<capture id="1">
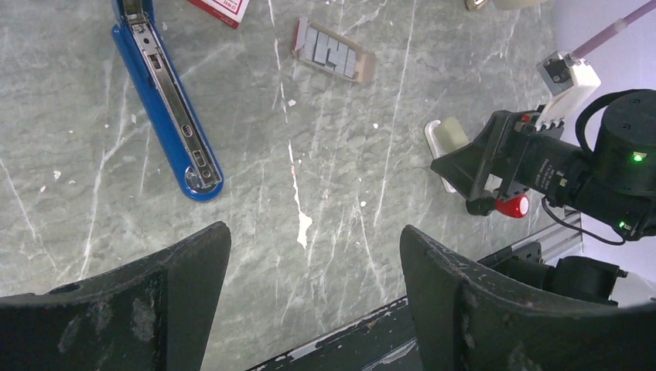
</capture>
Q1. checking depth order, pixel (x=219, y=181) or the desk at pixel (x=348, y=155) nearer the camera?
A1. Pixel (x=219, y=181)

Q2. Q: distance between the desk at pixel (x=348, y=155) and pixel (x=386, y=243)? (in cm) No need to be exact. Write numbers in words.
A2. Twelve centimetres

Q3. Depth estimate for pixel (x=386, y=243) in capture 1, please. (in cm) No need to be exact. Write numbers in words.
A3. Forty-two centimetres

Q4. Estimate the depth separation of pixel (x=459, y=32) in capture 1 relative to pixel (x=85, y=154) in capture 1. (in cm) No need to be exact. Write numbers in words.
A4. Twenty-three centimetres

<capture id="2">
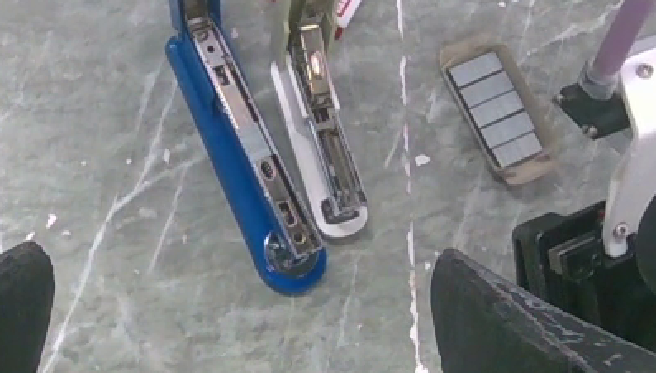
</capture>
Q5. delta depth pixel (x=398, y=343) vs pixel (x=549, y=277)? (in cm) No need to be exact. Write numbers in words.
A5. Nine centimetres

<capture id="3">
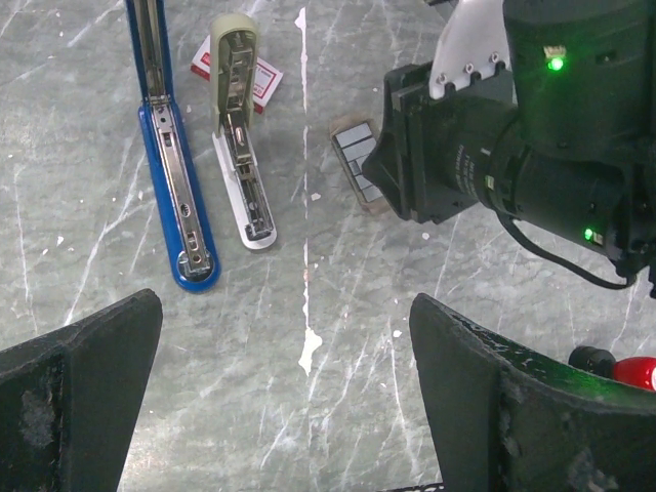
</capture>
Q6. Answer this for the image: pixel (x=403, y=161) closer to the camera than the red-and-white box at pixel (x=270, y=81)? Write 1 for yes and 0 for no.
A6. 1

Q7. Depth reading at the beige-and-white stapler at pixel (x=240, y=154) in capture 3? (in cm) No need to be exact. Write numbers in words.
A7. Thirty-four centimetres

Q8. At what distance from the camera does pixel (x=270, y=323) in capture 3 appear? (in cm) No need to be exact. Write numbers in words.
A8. Thirty-six centimetres

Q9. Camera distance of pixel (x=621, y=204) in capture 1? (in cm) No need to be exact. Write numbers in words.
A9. Twenty-eight centimetres

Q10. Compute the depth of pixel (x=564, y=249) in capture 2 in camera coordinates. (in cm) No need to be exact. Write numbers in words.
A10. Twenty-nine centimetres

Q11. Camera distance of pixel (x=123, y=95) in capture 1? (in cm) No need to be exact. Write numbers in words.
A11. Twenty-six centimetres

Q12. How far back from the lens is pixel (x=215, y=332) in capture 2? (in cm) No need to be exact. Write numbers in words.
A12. Thirty-six centimetres

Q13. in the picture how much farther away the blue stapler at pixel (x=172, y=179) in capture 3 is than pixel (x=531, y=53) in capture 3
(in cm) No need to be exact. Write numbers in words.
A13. Sixteen centimetres

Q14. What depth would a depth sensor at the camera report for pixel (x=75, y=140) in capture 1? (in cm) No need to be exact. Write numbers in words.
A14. Twenty-five centimetres

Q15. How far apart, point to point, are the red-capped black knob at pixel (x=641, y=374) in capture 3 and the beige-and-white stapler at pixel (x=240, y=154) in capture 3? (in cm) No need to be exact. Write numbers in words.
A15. Thirty-nine centimetres

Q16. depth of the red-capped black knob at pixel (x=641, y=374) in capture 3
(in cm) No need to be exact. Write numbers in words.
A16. Forty centimetres

